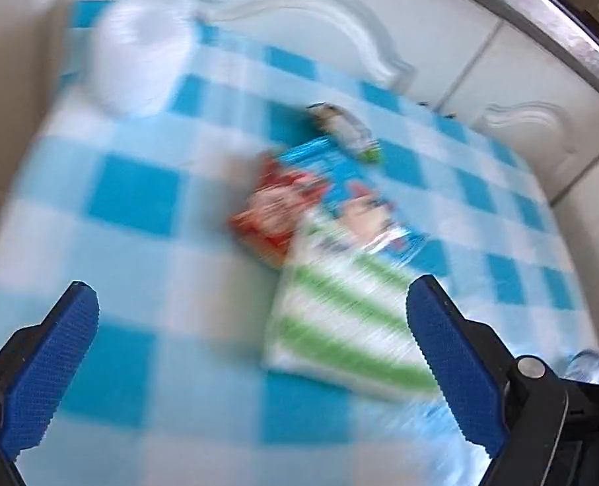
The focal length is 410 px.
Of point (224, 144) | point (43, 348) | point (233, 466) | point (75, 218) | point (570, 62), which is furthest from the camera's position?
point (570, 62)

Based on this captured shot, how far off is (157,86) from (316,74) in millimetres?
215

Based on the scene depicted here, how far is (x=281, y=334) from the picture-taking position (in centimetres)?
20.6

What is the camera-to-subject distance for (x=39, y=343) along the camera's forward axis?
0.250 ft

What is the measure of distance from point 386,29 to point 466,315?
1.010 ft

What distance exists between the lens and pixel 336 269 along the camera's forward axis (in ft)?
0.765

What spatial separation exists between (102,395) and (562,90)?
0.646m

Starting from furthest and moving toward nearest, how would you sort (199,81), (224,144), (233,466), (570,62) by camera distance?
(570,62) → (199,81) → (224,144) → (233,466)

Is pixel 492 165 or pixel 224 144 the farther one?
pixel 492 165

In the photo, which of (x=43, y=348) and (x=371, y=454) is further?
(x=371, y=454)

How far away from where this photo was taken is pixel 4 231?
180mm

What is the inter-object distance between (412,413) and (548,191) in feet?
2.121

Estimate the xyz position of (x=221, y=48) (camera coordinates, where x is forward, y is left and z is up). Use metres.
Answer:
(0.354, 0.074, 0.188)

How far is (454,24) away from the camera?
391 mm

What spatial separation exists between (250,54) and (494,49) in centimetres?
30.6

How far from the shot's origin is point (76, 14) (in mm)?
308

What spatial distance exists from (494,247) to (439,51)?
0.236 meters

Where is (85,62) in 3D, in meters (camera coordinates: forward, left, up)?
(0.267, 0.171, 0.141)

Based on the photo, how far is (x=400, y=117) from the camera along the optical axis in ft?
1.422

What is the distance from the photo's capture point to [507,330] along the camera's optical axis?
32.8 cm

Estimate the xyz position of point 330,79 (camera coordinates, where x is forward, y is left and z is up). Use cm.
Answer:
(40.9, -3.6, 17.4)

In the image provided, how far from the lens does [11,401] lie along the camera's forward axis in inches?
2.37
